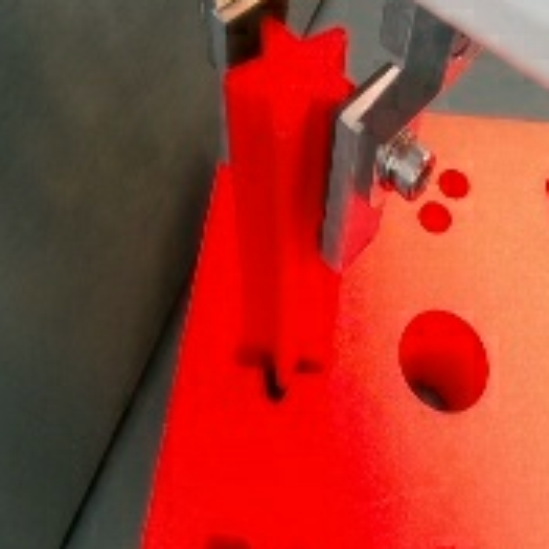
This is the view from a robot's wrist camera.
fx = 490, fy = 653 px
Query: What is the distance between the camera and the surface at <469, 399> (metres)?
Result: Somewhere near 0.213 m.
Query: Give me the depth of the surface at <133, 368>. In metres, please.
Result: It's roughly 0.248 m from the lens.
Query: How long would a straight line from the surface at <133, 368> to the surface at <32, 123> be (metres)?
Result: ~0.100 m
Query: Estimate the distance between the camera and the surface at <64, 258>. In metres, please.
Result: 0.230 m from the camera.
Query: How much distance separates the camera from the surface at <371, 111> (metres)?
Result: That's 0.112 m.
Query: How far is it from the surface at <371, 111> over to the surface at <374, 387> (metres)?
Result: Close to 0.106 m.
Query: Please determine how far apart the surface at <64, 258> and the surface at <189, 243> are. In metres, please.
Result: It comes to 0.072 m.
